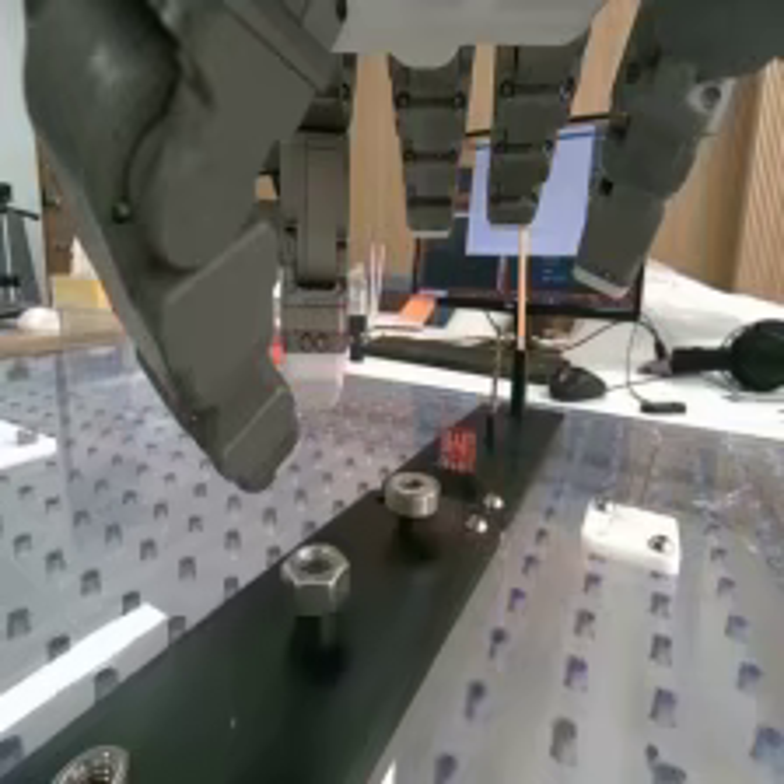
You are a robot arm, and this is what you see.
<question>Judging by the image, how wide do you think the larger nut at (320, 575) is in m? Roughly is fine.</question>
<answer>roughly 0.02 meters</answer>
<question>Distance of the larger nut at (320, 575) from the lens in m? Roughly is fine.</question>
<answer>Close to 0.14 meters.</answer>
